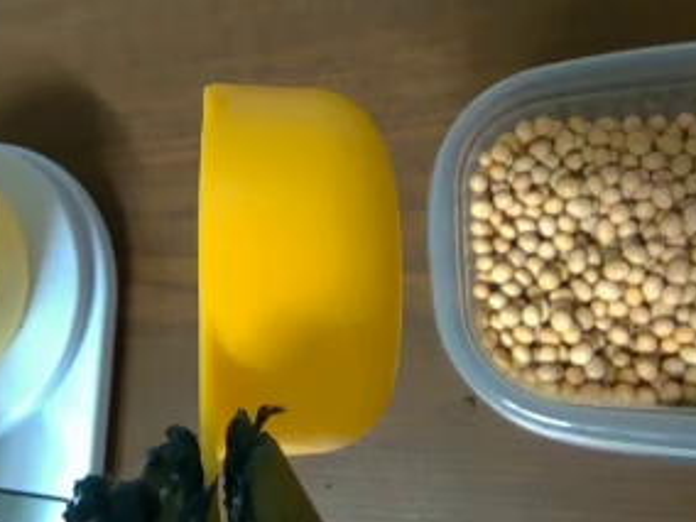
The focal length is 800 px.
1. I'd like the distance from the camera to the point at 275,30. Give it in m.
0.371 meters
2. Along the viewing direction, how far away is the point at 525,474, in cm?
31.6 centimeters
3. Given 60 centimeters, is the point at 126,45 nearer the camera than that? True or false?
true
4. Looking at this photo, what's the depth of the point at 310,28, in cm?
36.8 centimeters
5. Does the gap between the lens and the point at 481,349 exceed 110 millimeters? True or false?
true
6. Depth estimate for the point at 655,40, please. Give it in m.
0.336 meters
